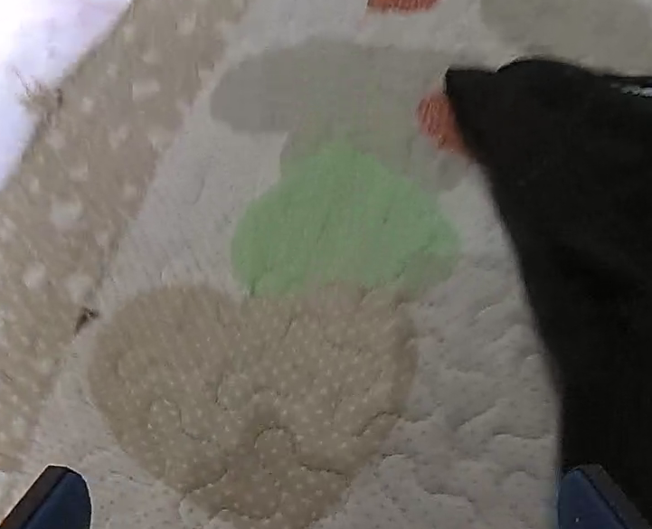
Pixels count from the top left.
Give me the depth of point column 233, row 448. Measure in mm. Maybe 190mm.
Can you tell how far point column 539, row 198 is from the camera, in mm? About 235mm from the camera.
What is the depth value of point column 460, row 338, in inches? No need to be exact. Point column 460, row 338 sits about 8in away.
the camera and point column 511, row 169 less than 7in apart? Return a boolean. False
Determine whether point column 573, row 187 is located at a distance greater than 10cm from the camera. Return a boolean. True
